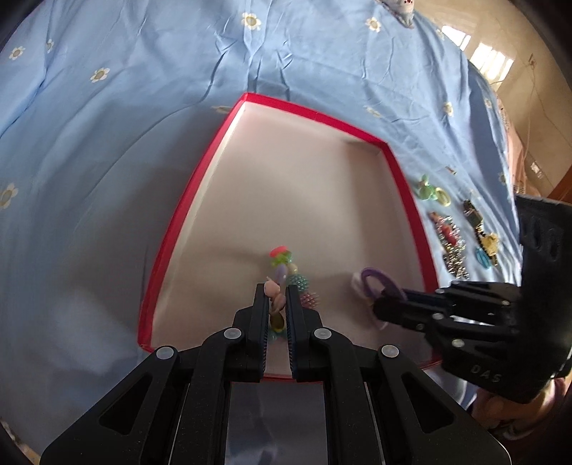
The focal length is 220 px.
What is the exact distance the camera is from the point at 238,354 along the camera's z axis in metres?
0.07

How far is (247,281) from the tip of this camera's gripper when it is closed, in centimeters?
2.3

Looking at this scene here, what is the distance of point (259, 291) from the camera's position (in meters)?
0.11

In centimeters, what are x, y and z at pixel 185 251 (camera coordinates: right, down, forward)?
(-6.2, 1.1, 14.2)

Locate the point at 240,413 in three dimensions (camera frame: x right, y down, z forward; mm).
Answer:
(-21, 104, 97)

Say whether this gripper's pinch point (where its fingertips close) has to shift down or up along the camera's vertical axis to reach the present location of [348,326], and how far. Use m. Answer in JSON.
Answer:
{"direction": "down", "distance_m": 0.031}

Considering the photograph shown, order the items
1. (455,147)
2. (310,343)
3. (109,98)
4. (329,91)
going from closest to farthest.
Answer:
1. (310,343)
2. (109,98)
3. (329,91)
4. (455,147)

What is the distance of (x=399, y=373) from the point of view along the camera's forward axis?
5.3cm

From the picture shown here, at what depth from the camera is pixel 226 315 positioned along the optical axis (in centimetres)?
12.7

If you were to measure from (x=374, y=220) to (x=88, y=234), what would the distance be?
0.830ft

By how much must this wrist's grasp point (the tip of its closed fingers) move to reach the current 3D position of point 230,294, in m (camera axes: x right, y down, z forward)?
(-0.029, 0.003, 0.005)

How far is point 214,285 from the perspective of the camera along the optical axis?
135mm

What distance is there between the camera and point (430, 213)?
258 millimetres

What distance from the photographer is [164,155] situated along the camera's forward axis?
17.0cm

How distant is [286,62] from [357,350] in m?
0.50

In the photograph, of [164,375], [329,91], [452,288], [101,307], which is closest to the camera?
[164,375]

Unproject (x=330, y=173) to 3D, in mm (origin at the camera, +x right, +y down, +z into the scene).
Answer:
(60, -69, 232)

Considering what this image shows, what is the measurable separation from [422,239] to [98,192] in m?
0.29

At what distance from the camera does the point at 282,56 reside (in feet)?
1.15

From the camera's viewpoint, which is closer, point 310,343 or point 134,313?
point 310,343

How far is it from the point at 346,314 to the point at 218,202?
131 mm

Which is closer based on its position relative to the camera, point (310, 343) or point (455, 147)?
point (310, 343)

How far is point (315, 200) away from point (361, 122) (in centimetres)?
23.6

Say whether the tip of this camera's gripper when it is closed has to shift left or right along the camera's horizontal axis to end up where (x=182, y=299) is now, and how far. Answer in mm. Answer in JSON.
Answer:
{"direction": "left", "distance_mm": 58}

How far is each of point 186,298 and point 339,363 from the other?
10.0cm

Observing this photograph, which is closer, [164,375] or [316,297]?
[164,375]

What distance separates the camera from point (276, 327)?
12.3 cm
